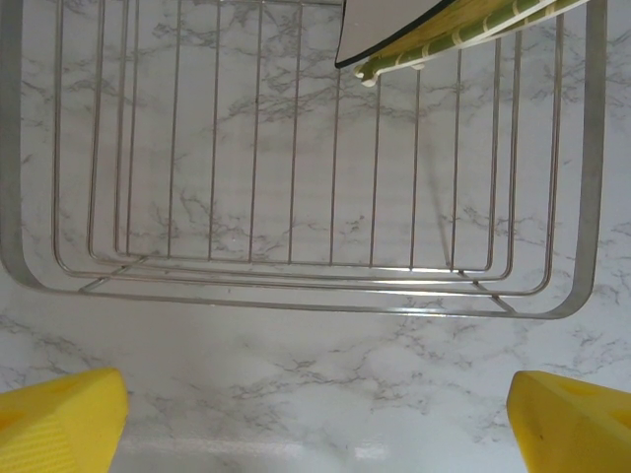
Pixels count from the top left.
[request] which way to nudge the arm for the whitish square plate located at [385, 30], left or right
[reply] right
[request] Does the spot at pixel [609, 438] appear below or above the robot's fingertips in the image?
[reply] below
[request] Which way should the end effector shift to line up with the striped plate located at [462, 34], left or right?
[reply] right
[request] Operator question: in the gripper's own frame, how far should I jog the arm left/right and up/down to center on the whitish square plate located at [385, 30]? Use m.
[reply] right: 0.040 m; up: 0.090 m
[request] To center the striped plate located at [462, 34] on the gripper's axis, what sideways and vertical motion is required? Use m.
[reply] right: 0.080 m; up: 0.086 m
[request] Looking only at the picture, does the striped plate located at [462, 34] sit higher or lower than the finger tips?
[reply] higher
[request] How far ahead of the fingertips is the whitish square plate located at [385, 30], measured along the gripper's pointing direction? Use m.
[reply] approximately 0.199 m
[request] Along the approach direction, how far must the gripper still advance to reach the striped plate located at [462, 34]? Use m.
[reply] approximately 0.174 m
